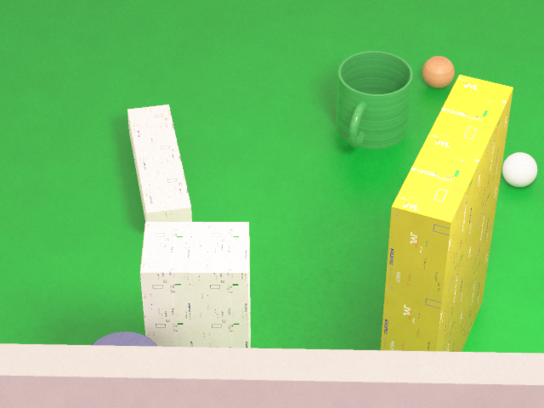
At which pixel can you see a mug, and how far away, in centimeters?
(373, 111), 165.7 centimeters

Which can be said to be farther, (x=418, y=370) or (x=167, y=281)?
(x=167, y=281)

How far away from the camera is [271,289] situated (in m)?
1.523

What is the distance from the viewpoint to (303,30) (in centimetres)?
187.6

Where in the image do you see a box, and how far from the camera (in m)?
(446,223), 1.183 m

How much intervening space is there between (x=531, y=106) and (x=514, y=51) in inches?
4.53

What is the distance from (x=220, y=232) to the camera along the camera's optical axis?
1350 mm

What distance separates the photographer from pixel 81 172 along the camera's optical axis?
1.663 meters

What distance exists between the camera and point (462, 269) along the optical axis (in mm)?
1315

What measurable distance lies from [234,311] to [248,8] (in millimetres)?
673

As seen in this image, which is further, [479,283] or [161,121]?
[161,121]

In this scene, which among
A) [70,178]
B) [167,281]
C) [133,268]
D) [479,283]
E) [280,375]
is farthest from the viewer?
[70,178]

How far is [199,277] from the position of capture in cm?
131.5

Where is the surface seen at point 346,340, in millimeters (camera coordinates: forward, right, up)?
(1469, 77, -141)

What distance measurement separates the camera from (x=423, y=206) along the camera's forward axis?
1195 mm

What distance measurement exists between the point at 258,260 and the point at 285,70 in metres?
0.347

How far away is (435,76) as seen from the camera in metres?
1.757

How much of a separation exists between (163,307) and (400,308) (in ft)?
0.751

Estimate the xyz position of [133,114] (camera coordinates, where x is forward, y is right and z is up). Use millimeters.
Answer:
(1686, -164, 106)
